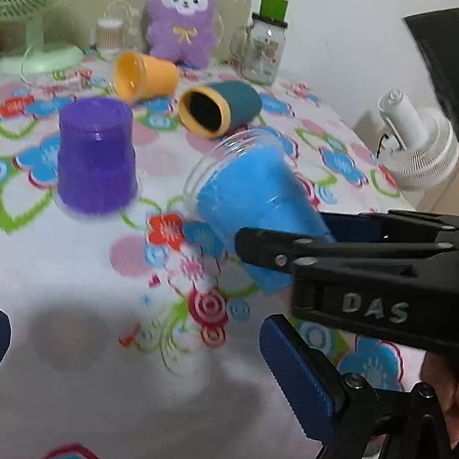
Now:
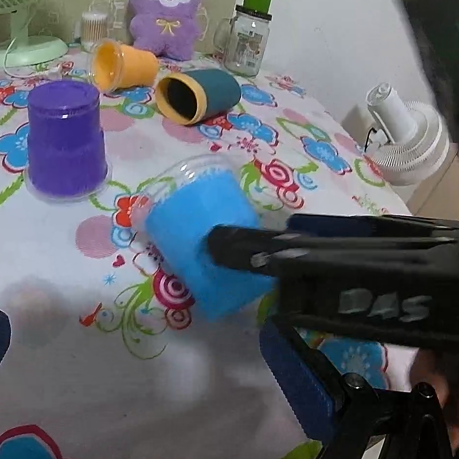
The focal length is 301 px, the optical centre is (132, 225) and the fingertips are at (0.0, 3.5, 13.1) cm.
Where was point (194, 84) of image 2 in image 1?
[218, 98]
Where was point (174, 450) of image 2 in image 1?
out of view
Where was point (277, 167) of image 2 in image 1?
[299, 181]
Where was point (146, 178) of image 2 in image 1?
[175, 195]
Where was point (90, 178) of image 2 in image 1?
[121, 196]
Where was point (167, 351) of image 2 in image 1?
[204, 368]
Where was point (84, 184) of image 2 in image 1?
[115, 201]
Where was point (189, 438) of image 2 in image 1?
[224, 448]
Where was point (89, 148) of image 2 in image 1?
[124, 169]
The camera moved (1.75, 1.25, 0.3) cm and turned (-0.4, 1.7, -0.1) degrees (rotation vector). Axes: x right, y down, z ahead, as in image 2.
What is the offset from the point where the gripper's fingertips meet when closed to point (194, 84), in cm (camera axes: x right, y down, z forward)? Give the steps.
Same point in image 1: (218, 98)
Lens distortion: too large to triangulate
Estimated depth ≈ 29.6 cm
Right of the camera ≈ 6.7 cm
Down from the camera ≈ -15.2 cm
From the fingertips = (right, down, depth) - fingertips = (6.7, -15.2, 29.6) - (0.0, 3.5, 13.1) = (6.7, -18.7, 16.5) cm
Between the fingers? no
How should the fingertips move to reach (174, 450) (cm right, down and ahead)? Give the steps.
Same point in image 1: out of view, so can't triangulate
Estimated depth ≈ 12.2 cm
Right of the camera ≈ 2.2 cm
Down from the camera ≈ 11.6 cm
From the fingertips = (right, down, depth) - fingertips = (2.2, 11.6, 12.2) - (0.0, 3.5, 13.1) = (2.2, 8.1, -0.9) cm
Between the fingers? no
